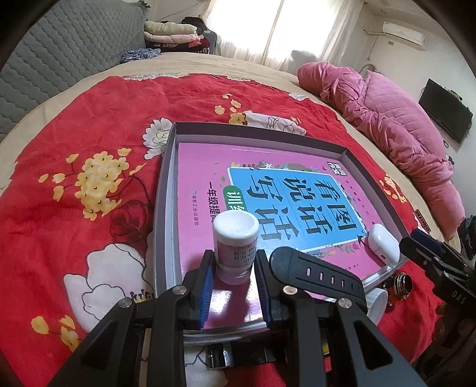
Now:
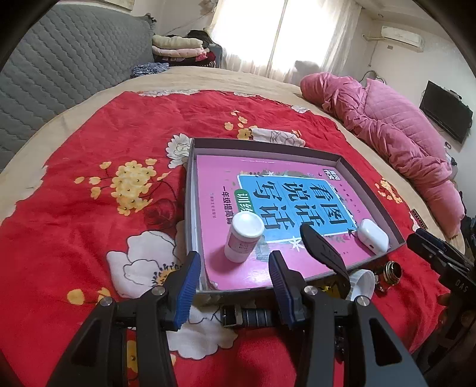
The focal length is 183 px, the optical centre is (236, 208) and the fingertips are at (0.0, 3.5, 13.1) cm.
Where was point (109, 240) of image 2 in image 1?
[67, 257]
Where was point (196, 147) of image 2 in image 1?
[179, 133]
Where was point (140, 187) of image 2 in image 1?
[109, 185]
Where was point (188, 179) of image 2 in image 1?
[163, 173]
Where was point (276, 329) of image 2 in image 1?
[274, 366]
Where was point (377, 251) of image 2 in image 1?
[388, 262]
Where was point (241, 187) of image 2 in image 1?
[232, 183]
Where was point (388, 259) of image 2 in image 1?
[399, 271]
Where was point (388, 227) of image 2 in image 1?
[399, 233]
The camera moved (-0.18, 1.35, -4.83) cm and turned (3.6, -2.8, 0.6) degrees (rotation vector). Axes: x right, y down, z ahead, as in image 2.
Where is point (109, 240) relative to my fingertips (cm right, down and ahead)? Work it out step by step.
Match in image 1: (67, 257)
Lens distortion: too large to triangulate
Depth ≈ 14.3 cm
Right of the camera ≈ -12.2 cm
Down from the camera ≈ 3.1 cm
Offset = (right, down, depth) - fingertips = (-12.2, 3.1, 14.3) - (0.0, 3.5, 13.1) = (-12.2, -0.4, 1.2) cm
Would closing now pinch that exact spot? no
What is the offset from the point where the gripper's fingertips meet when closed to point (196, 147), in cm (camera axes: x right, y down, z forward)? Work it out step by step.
Match in image 1: (179, 133)
Lens distortion: small
Corrected for the turn = (179, 133) rotated by (-3.6, 2.8, -0.6) degrees = (189, 148)
Parallax in x = 189 - 196 = -7 px, too small to triangulate
Depth ≈ 26.8 cm
Right of the camera ≈ -6.1 cm
Down from the camera ≈ -9.4 cm
Offset = (right, down, depth) - fingertips = (-6.1, -9.4, 26.8) - (0.0, 3.5, 13.1) = (-6.1, -12.9, 13.7) cm
Would closing now pinch that exact spot? no
